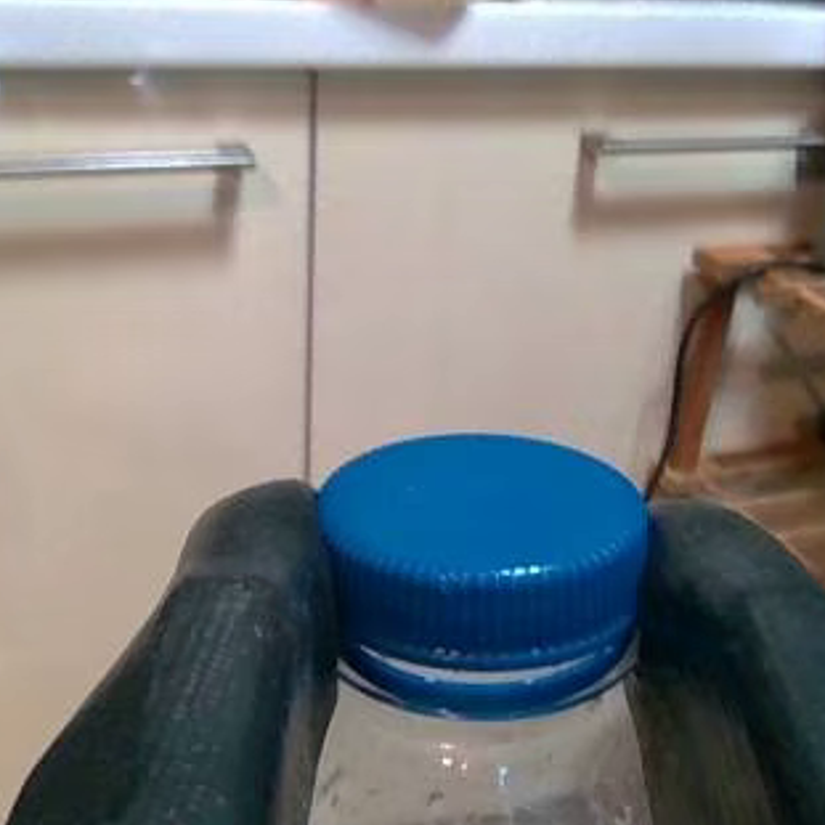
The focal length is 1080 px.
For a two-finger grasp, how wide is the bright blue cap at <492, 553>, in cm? about 2.4 cm
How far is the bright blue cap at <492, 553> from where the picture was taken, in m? about 0.083 m
